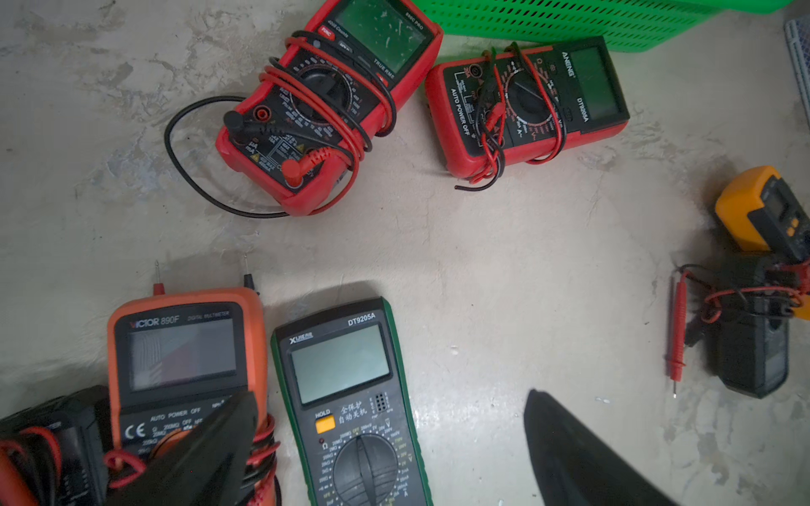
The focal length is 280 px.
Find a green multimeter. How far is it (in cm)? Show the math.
Pixel: (336, 352)
Opposite edges: (291, 425), (408, 400)
Size in pixels = √((408 − 291)² + (425 − 400)²) = 120 px
Actual size ≈ 7.9 cm
Depth = focal length × actual size / size in pixels = 280 × 7.9 / 120 = 18.4 cm
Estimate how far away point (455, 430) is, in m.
0.228
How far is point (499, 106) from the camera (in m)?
0.207
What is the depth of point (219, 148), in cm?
17.3
